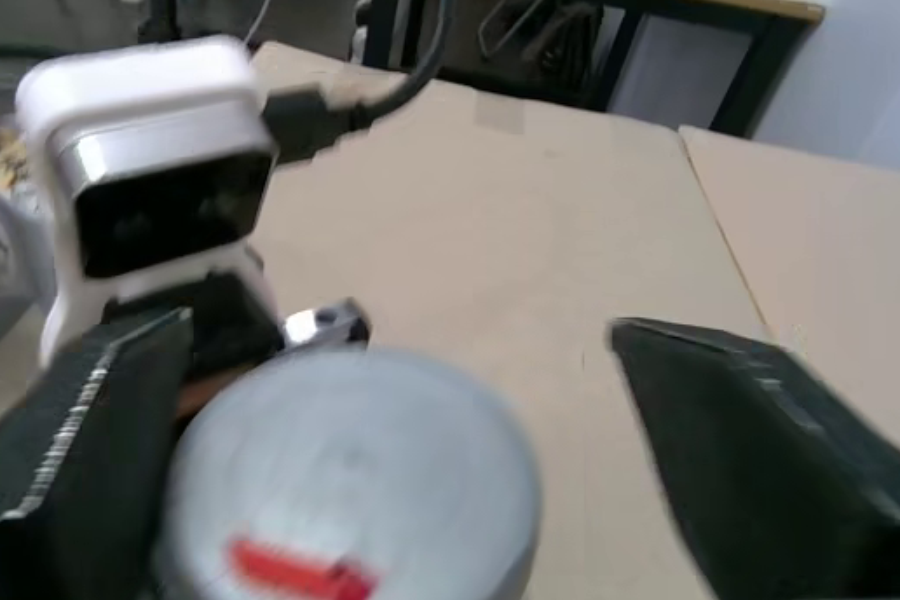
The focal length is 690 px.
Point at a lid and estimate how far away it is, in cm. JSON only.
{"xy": [353, 480], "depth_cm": 8.0}
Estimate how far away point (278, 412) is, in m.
0.089
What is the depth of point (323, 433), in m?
0.086
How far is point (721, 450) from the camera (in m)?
0.075
